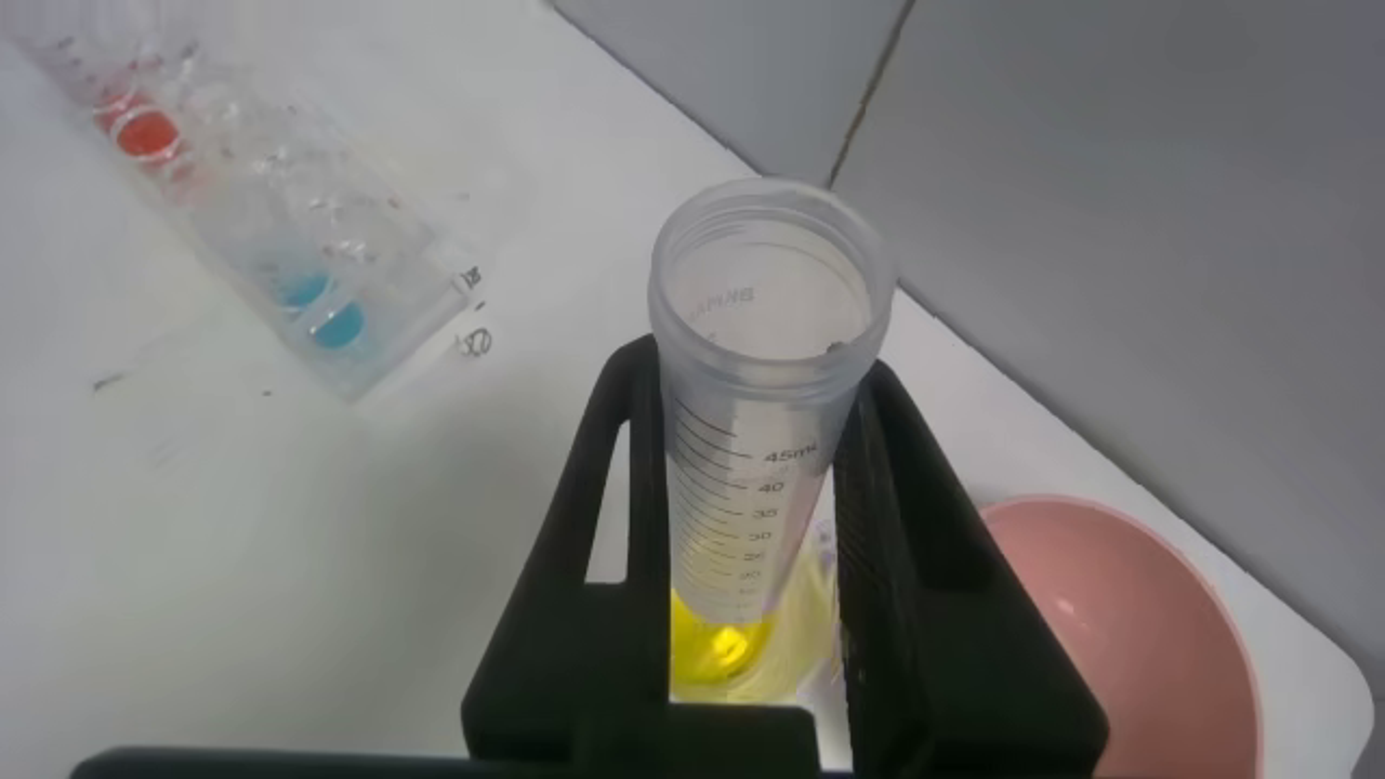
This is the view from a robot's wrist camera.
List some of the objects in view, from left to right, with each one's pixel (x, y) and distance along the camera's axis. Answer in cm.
- yellow container: [767, 661]; 33.7 cm
- pink bowl: [1167, 665]; 30.7 cm

